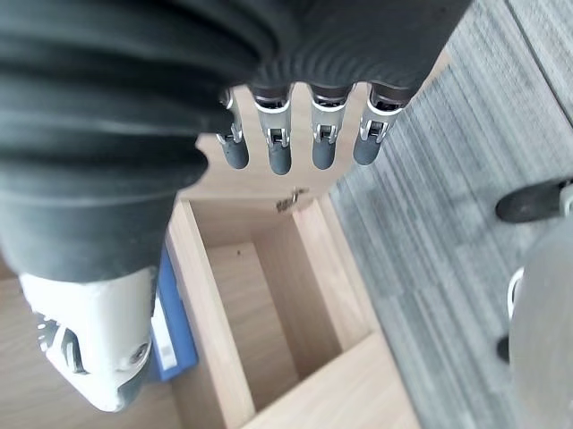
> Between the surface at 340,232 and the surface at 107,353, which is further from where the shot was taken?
the surface at 340,232
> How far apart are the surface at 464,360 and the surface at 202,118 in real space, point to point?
79.5 cm
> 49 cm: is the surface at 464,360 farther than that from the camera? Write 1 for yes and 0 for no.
1
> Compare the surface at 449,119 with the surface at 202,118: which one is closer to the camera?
the surface at 202,118
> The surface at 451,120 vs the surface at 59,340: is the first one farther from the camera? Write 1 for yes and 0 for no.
1
